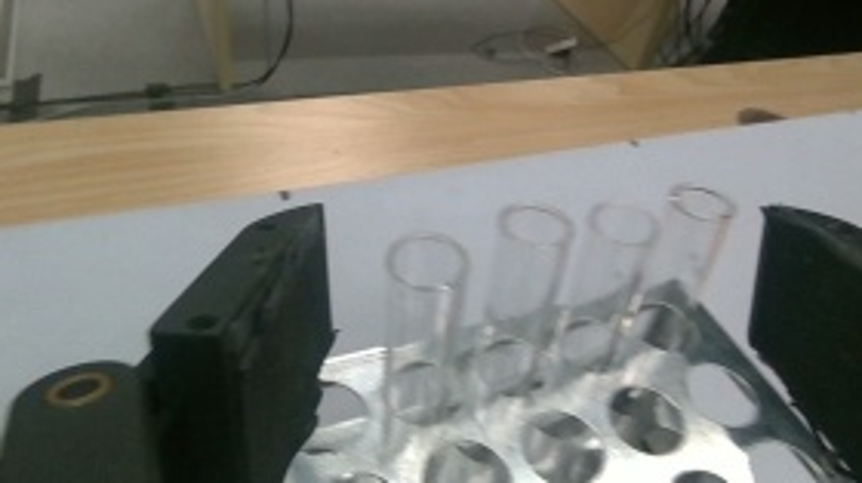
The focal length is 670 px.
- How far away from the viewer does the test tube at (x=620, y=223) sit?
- ~14.5 centimetres
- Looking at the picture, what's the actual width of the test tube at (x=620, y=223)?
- ~1.3 centimetres
